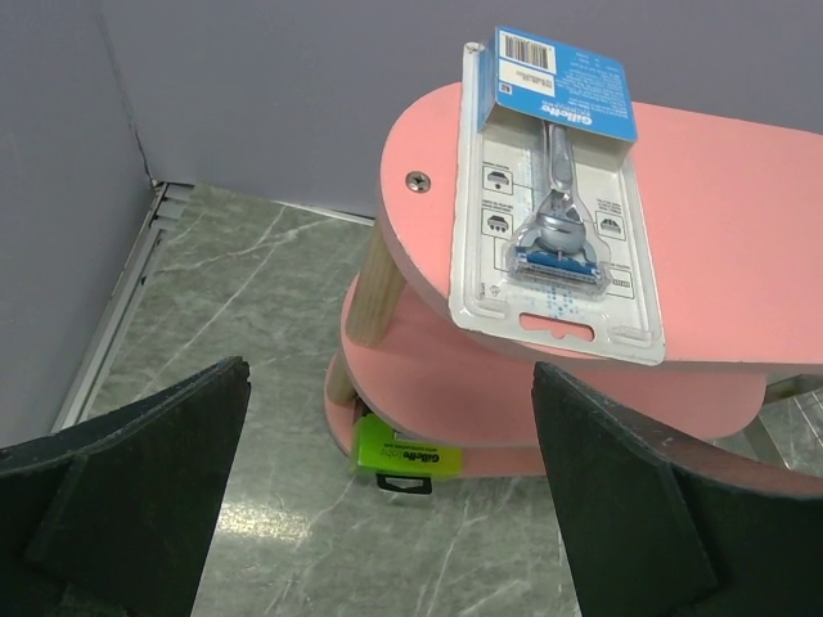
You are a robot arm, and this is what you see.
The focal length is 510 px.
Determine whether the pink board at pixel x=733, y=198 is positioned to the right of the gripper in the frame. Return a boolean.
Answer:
True
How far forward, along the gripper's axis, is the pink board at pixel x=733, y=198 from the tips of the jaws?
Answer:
Around 164 millimeters forward.
